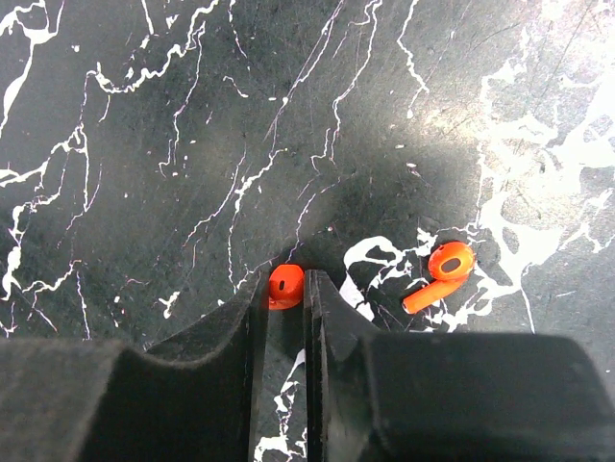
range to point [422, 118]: 13 cm
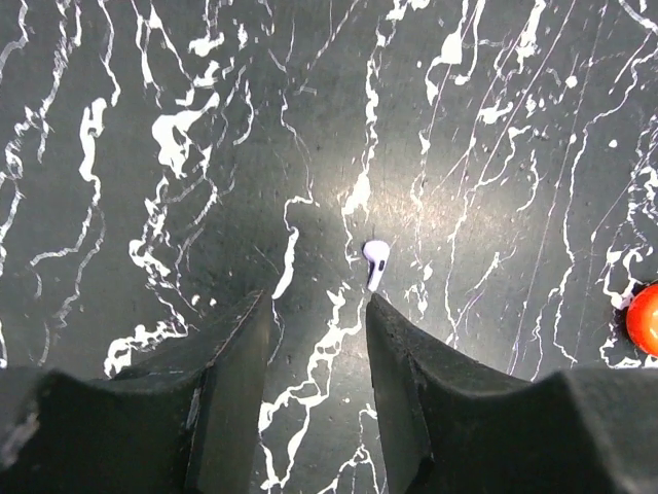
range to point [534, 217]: 26 cm
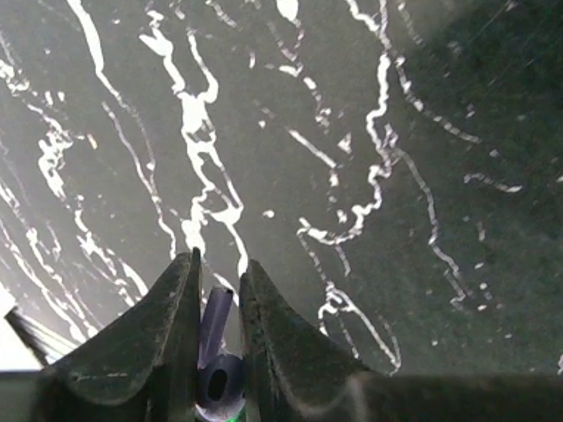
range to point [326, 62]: 15 cm
